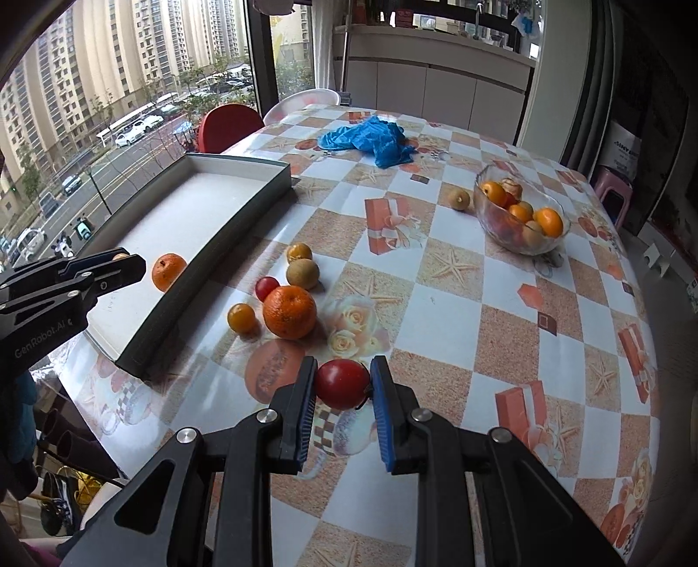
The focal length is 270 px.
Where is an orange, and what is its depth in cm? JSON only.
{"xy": [289, 309], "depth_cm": 17.6}
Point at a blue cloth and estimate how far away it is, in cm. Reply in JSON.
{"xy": [376, 136], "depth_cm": 35.5}
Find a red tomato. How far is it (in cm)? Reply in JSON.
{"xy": [340, 380], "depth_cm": 10.3}
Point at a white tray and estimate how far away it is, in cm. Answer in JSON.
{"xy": [197, 209], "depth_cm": 29.7}
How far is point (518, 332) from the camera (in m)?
0.193
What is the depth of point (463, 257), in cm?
24.4
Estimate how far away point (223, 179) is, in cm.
33.7
